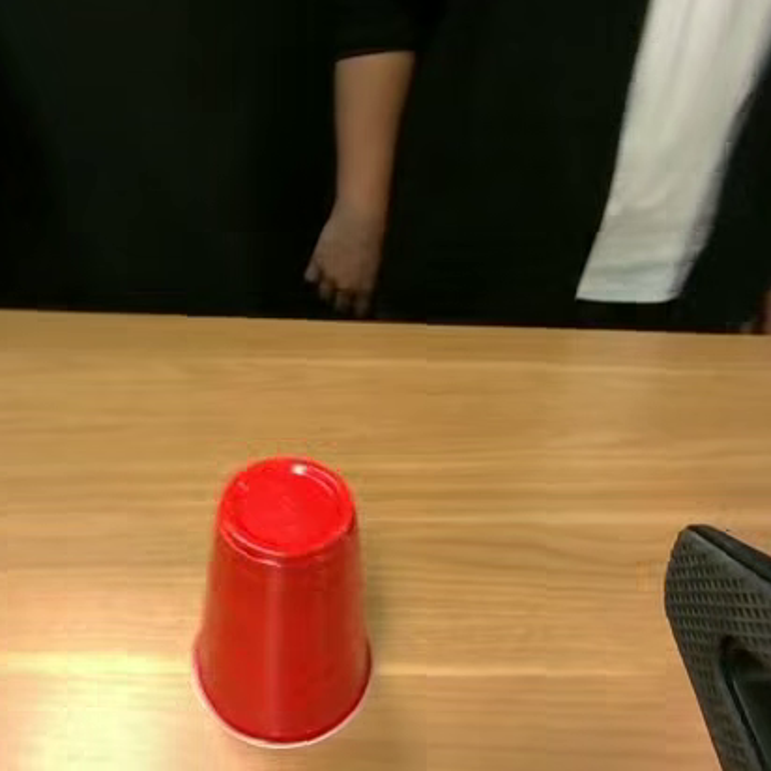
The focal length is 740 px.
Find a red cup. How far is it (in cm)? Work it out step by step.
Location: (283, 663)
Edge pixels: (206, 602), (362, 602)
Span in pixels = 362 − 206 = 156 px
True span ≈ 7.2 cm
Depth = focal length × true span / span in pixels = 740 × 7.2 / 156 = 34.2 cm
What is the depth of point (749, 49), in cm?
62.1
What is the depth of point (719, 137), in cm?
65.8
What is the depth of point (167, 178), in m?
0.75
